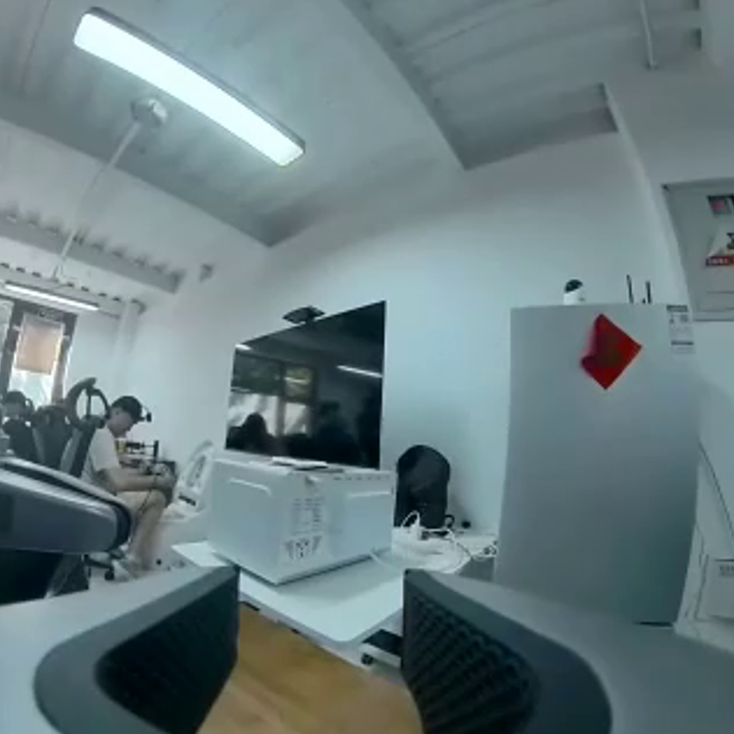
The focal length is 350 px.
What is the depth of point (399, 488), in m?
1.413
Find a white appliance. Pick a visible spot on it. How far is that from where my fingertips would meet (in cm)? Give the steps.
Where the fingertips would meet: pixel (294, 567), depth ≈ 10.7 cm
White appliance: pixel (285, 518), depth ≈ 71.8 cm
Ahead = object depth − fingertip depth = 71.8 − 10.7 = 61.1 cm
Right of the fingertips ≈ -5.9 cm
Down from the fingertips ≈ 19.3 cm
Total distance = √(ahead² + right² + down²) = √(61.1² + (-5.9)² + 19.3²) = 64.3 cm
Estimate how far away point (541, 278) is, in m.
1.347
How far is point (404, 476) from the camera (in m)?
1.420
